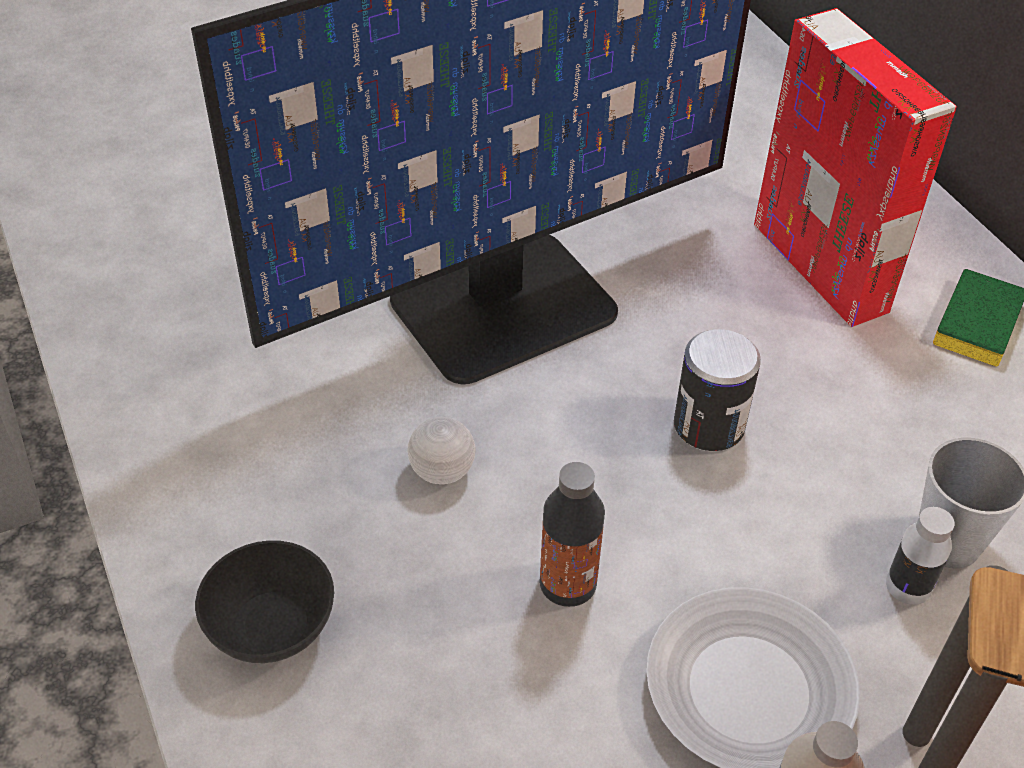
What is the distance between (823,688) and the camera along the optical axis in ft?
3.660

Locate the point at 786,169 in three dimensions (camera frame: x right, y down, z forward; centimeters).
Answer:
(31.0, -24.2, 144.5)

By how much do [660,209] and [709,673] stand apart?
64.0cm

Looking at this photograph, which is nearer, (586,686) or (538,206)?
(586,686)

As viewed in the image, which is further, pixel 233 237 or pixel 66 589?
pixel 66 589

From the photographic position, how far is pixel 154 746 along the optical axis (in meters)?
1.816

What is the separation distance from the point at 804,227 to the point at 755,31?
507 mm

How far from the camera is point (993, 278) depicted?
1.450 meters

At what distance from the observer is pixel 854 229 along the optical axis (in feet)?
4.478

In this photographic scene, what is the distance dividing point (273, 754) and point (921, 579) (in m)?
0.592

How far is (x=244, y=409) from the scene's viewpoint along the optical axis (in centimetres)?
133.6

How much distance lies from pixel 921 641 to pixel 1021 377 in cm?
37.4

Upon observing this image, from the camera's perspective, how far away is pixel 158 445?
51.25 inches

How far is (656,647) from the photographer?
1126 mm

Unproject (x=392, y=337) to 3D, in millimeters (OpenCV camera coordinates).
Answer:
(-132, -51, 1410)

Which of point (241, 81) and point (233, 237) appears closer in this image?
point (241, 81)

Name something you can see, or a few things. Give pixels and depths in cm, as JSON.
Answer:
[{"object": "ball", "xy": [441, 450], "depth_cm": 122.6}, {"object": "cup", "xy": [976, 487], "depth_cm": 121.6}]

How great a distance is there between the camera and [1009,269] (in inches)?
59.04
